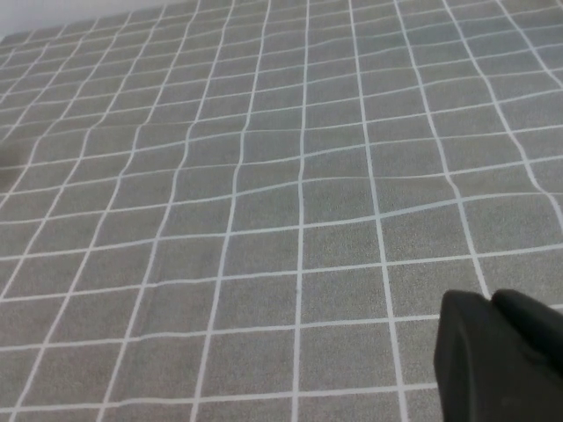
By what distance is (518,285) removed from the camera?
10.83 inches

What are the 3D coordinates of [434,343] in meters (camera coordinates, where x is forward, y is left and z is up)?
(0.260, -0.077, -0.061)

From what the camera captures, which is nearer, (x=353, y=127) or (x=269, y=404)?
(x=269, y=404)

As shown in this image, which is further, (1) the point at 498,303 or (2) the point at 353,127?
(2) the point at 353,127

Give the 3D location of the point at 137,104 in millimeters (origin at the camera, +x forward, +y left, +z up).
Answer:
(515, 133, 110)

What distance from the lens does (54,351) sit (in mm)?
305

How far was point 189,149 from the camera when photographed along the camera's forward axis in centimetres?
43.6

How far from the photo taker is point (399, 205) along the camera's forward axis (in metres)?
0.336

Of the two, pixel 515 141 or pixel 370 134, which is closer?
pixel 515 141

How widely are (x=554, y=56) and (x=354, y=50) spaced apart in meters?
0.169

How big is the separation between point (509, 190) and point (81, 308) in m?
0.270

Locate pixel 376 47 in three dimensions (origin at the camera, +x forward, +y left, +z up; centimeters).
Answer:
(49.9, -9.4, 15.9)

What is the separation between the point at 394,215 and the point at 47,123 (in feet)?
1.193

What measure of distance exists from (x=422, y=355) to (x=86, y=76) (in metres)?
0.486

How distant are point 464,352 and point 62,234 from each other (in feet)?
1.152

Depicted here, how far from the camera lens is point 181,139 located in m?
0.449

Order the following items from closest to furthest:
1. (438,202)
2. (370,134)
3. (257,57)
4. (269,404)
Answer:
1. (269,404)
2. (438,202)
3. (370,134)
4. (257,57)

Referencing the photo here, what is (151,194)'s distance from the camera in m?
0.399

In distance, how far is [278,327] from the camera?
28.5 centimetres

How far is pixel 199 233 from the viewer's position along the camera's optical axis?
355 mm

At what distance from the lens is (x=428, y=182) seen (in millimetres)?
347

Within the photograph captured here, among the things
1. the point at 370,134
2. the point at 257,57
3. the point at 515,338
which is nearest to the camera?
the point at 515,338

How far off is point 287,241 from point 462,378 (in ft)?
0.839
